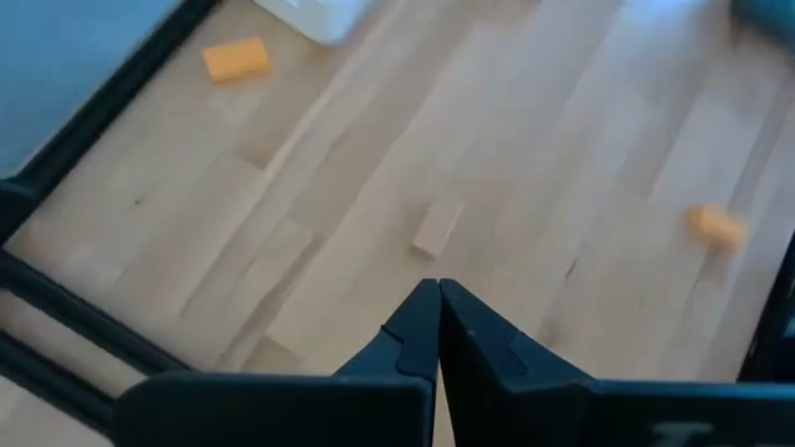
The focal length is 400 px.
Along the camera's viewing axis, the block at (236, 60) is 42.0 centimetres out.
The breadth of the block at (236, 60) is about 3.5 centimetres.
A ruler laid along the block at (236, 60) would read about 6.3 centimetres.
